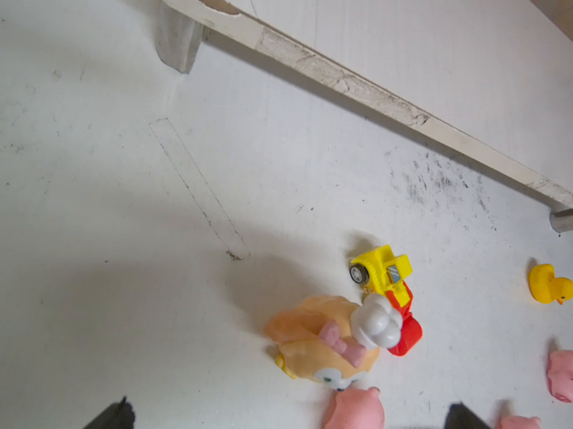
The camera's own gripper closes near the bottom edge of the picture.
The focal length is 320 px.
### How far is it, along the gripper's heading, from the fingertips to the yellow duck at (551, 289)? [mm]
208

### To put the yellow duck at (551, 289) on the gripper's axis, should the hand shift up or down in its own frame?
down

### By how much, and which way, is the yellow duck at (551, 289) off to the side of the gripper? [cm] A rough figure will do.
right: 27

